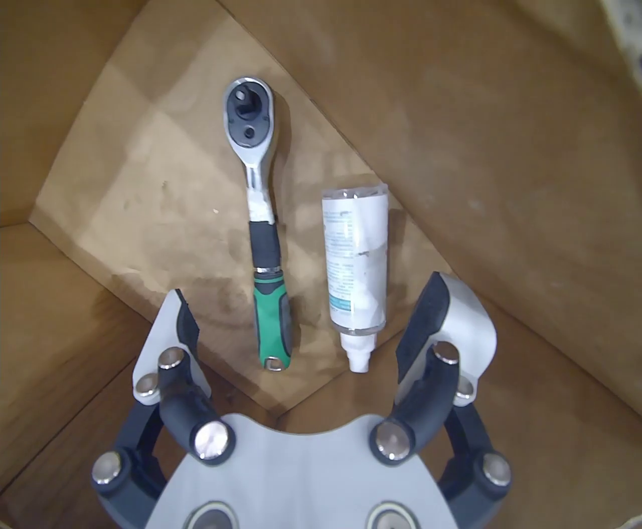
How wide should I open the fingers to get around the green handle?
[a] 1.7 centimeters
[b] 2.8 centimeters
b

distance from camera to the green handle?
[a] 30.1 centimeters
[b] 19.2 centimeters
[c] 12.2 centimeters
b

